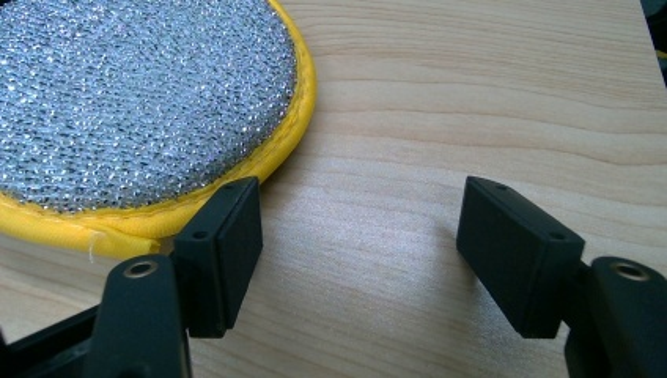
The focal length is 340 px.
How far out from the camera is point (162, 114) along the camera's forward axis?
102mm

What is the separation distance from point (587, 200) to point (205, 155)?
0.128 meters

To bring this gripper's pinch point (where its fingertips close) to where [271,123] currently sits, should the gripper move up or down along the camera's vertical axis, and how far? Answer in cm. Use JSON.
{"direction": "up", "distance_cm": 2.7}

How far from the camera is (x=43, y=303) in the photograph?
0.342 ft

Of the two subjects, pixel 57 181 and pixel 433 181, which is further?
pixel 433 181

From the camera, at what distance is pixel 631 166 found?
125mm

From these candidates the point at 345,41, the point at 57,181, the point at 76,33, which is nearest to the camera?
the point at 57,181

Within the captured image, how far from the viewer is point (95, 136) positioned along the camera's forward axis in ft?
0.319

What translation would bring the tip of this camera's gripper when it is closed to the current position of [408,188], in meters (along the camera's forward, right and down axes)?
(0.008, 0.018, -0.007)

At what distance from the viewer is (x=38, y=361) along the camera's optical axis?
58mm

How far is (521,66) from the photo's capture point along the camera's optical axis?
14.7 centimetres

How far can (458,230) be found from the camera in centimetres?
10.5

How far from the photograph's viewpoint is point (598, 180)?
12.2 centimetres

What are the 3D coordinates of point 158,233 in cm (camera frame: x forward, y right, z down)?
(9.3, -4.8, 1.2)

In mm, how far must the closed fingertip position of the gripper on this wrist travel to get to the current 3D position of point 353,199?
7

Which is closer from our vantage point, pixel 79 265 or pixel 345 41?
pixel 79 265

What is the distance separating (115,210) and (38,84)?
49 millimetres

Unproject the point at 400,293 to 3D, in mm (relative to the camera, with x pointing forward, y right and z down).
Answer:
(105, 21, 32)

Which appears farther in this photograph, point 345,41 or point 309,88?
point 345,41

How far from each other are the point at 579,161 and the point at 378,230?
3.17 inches

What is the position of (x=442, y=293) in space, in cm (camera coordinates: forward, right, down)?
(10.5, 3.4, 3.2)

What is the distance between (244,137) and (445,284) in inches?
3.00

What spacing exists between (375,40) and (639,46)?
0.119m

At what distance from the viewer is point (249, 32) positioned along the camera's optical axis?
0.395 ft

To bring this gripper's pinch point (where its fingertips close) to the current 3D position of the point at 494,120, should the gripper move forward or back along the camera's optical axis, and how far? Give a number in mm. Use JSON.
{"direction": "forward", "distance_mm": 22}

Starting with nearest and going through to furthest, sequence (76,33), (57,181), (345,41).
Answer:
1. (57,181)
2. (76,33)
3. (345,41)
